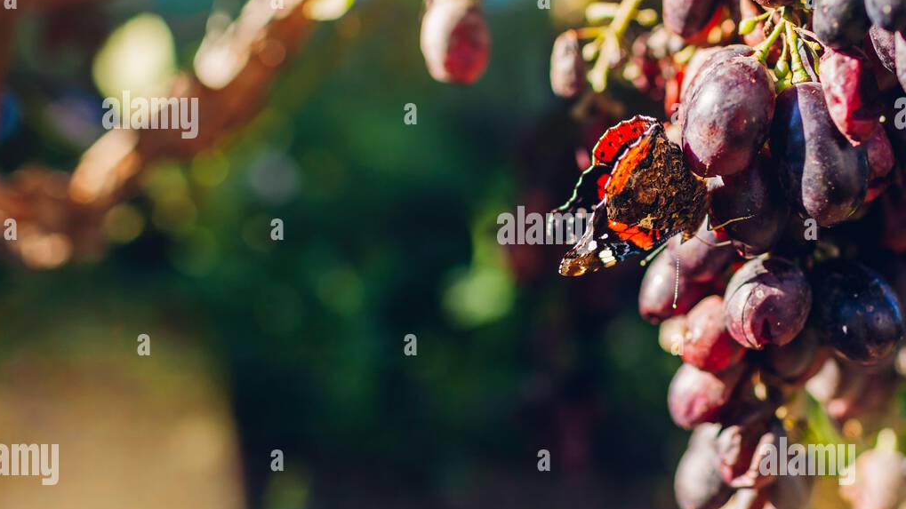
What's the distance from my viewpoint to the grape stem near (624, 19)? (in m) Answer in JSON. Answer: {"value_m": 0.253}
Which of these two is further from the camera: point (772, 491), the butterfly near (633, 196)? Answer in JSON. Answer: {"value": "point (772, 491)"}
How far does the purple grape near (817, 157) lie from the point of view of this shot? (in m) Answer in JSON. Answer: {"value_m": 0.212}
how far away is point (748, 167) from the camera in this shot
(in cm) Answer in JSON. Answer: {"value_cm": 22.1}
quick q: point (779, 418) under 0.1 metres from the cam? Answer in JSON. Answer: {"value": false}
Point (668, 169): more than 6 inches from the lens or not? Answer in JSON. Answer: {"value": true}
